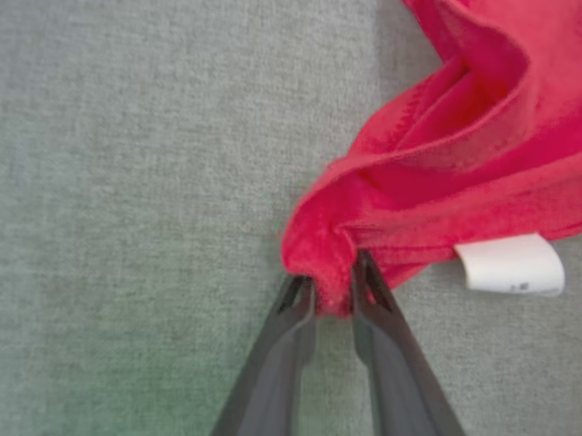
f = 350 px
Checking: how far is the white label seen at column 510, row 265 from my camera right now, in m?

0.096 m

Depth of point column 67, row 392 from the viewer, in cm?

8.5 cm

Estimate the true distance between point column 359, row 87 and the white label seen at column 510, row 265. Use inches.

2.8 in

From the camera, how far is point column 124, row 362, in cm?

8.8 cm

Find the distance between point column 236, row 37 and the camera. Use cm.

10.4 cm

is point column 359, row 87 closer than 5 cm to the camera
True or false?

false

